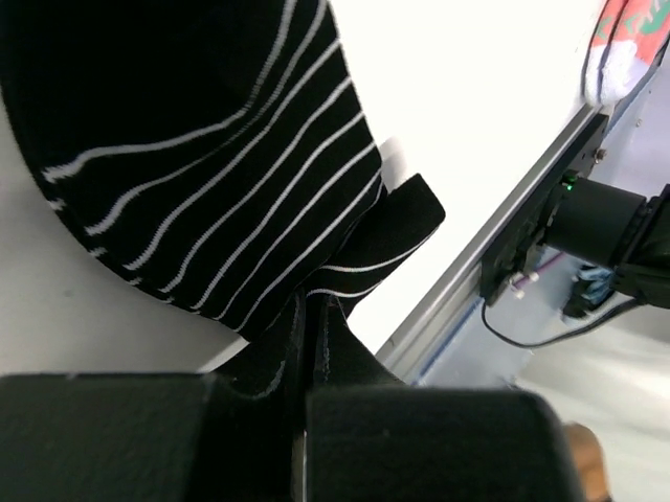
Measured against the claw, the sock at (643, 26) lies right.
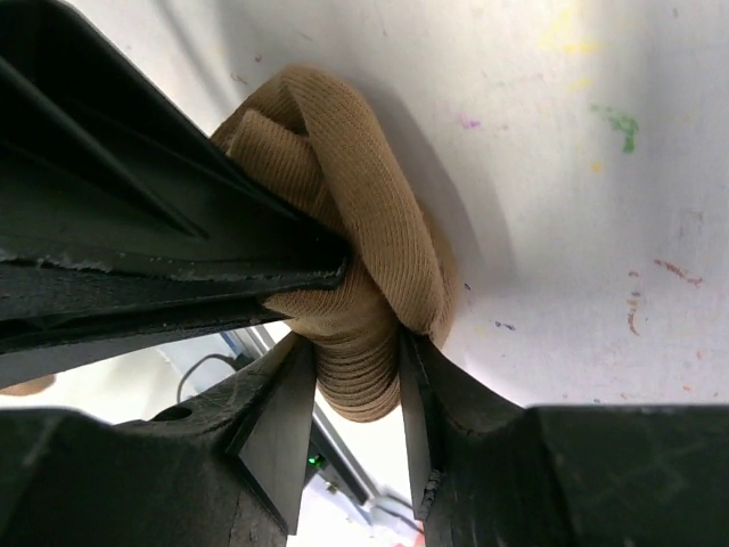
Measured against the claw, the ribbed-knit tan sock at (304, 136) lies left.
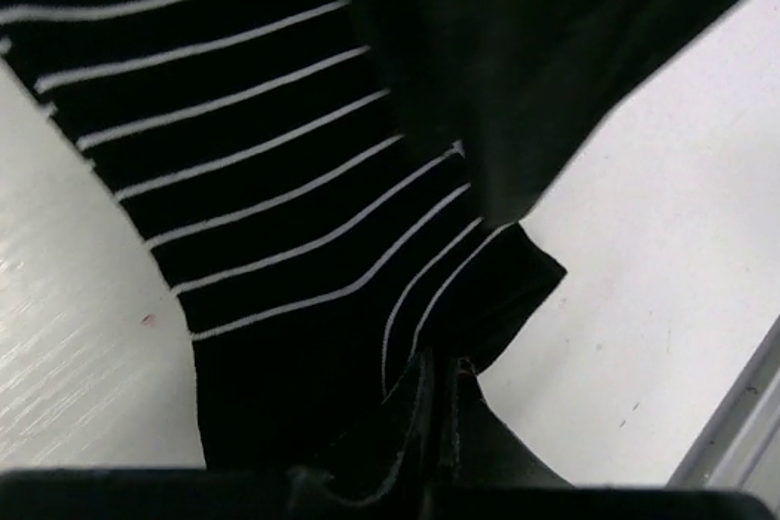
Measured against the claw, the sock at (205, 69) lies left.
